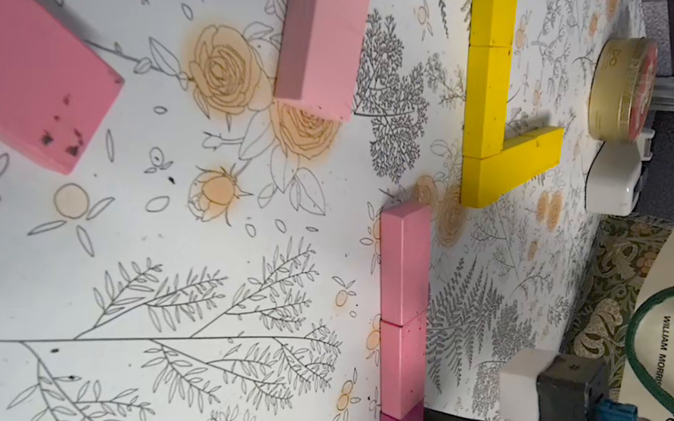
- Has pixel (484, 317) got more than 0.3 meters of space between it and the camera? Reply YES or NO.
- YES
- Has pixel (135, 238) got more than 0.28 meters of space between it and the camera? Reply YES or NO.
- NO
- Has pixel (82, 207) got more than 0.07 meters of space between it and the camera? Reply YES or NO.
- YES
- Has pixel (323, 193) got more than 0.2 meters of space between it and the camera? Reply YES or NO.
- YES
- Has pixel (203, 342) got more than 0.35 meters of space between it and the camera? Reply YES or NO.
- NO
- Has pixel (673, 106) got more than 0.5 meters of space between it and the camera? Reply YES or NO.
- YES
